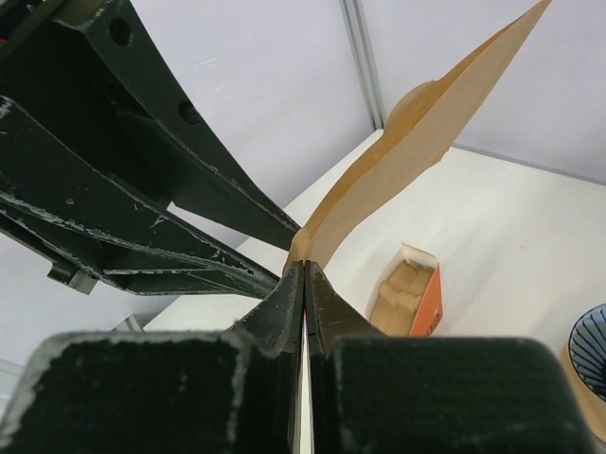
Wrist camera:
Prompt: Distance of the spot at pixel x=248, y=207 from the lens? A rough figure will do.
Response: Around 15 centimetres.

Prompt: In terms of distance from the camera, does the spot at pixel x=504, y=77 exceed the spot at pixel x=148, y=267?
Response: Yep.

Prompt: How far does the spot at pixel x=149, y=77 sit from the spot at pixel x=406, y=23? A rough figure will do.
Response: Around 72 centimetres.

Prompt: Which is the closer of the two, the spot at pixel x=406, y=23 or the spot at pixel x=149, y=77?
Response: The spot at pixel x=149, y=77.

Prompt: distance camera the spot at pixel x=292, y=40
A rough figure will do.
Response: Around 73 centimetres.

